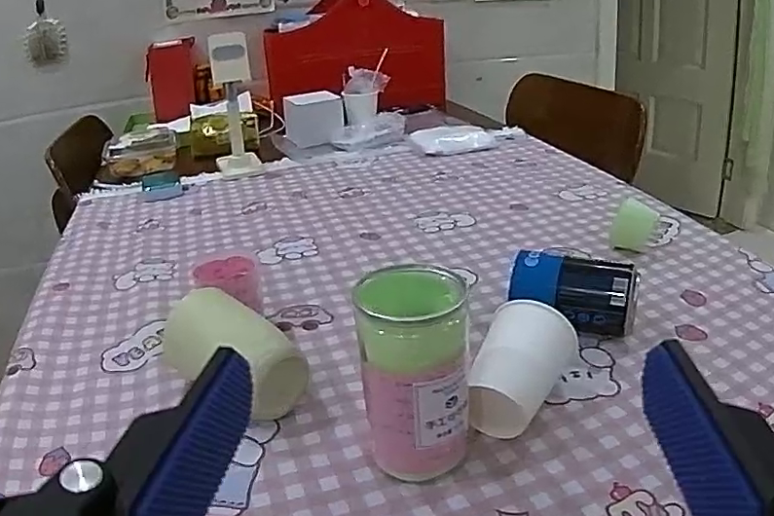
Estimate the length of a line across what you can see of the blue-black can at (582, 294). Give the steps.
Physical size ≈ 10.9 cm
Edges: (510, 284), (635, 302)
Size in the image = √((635 − 510)² + (302 − 284)²) = 126 px
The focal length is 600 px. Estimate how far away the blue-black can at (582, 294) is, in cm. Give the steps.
Distance from the camera = focal length × physical size ÷ size in the image = 600 × 10.9 ÷ 126 = 51.9 cm
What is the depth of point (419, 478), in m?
0.359
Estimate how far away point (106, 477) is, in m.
0.074
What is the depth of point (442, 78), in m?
1.425
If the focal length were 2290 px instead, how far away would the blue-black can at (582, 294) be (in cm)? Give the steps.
Distance from the camera = focal length × physical size ÷ size in the image = 2290 × 10.9 ÷ 126 = 198.1 cm
